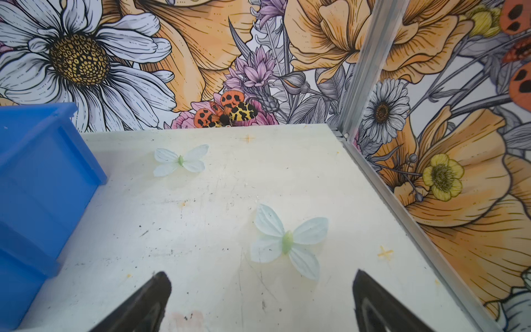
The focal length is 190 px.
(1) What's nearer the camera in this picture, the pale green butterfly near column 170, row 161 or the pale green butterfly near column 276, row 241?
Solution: pale green butterfly near column 276, row 241
